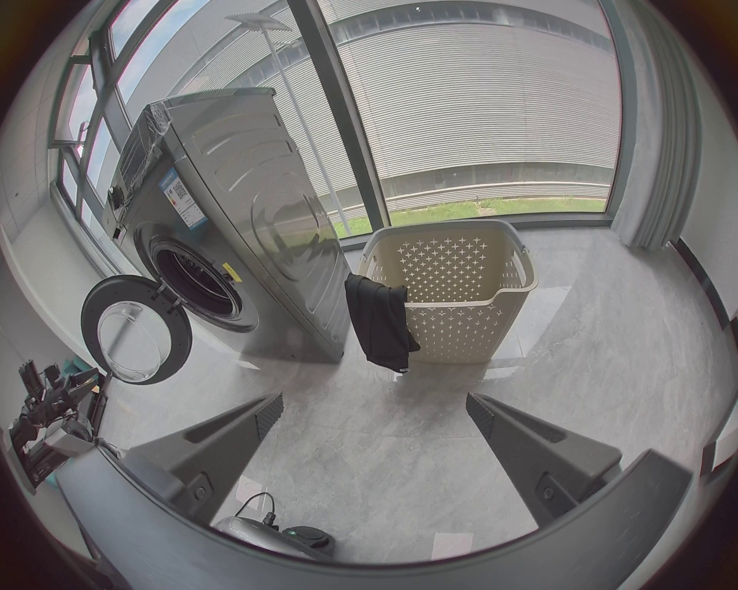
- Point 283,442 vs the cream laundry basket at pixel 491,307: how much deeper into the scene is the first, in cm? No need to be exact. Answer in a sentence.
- Point 283,442 is farther from the camera than the cream laundry basket at pixel 491,307 by 20 cm.
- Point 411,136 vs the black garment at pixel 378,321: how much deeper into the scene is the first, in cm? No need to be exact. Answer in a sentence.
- Point 411,136 is farther from the camera than the black garment at pixel 378,321 by 31 cm.
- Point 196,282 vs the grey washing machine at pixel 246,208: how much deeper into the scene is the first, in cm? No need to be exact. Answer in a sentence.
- Point 196,282 is farther from the camera than the grey washing machine at pixel 246,208 by 24 cm.
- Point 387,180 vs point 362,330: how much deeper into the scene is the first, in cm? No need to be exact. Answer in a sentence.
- Point 387,180 is farther from the camera than point 362,330 by 45 cm.
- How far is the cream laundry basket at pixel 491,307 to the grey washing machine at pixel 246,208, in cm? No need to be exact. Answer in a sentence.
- The distance separating the cream laundry basket at pixel 491,307 and the grey washing machine at pixel 246,208 is roughly 52 cm.
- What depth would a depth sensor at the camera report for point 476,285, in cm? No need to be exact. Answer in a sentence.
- Point 476,285 appears at a camera distance of 61 cm.
